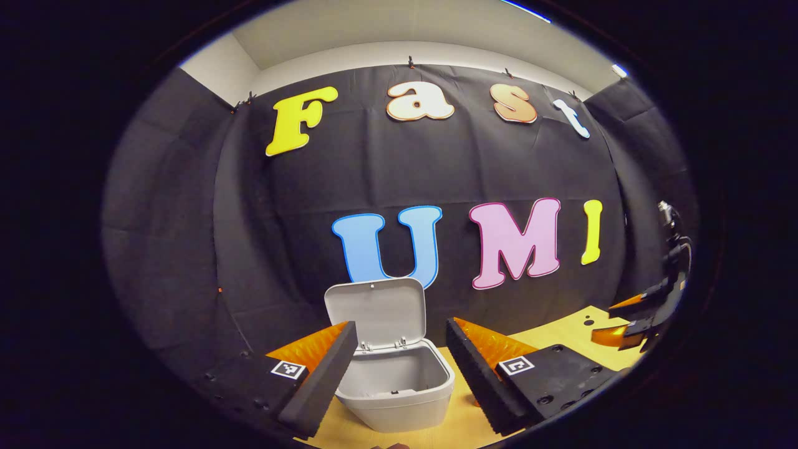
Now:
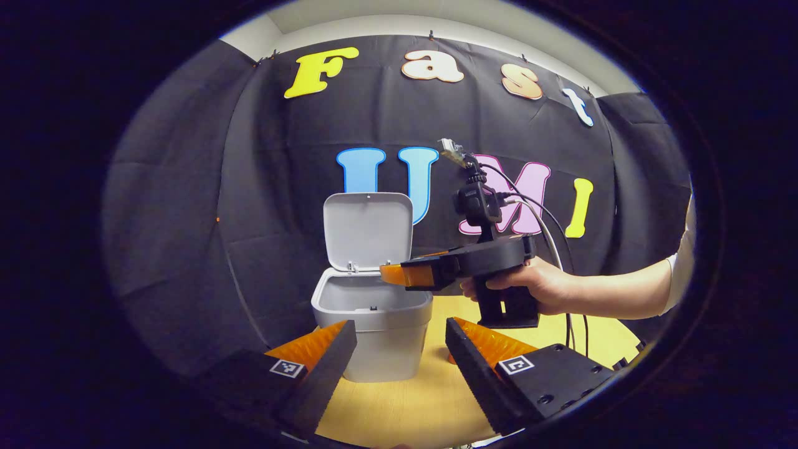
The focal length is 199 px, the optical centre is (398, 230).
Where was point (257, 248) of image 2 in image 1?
[264, 318]
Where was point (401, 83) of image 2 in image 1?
[388, 129]
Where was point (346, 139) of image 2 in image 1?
[340, 205]
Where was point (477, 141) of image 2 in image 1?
[481, 187]
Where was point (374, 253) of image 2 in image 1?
[387, 333]
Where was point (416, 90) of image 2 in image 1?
[407, 135]
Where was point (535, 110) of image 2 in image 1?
[533, 136]
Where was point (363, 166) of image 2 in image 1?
[362, 236]
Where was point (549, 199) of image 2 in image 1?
[561, 232]
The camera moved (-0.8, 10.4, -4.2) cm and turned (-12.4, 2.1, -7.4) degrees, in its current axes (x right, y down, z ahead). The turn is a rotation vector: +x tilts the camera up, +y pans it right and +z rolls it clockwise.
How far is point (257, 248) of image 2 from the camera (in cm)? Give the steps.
Match in image 1: (264, 318)
Lens distortion: too large to triangulate
Depth: about 65.7 cm
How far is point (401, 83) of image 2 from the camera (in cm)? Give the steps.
Match in image 1: (388, 129)
Lens distortion: too large to triangulate
Depth: about 51.3 cm
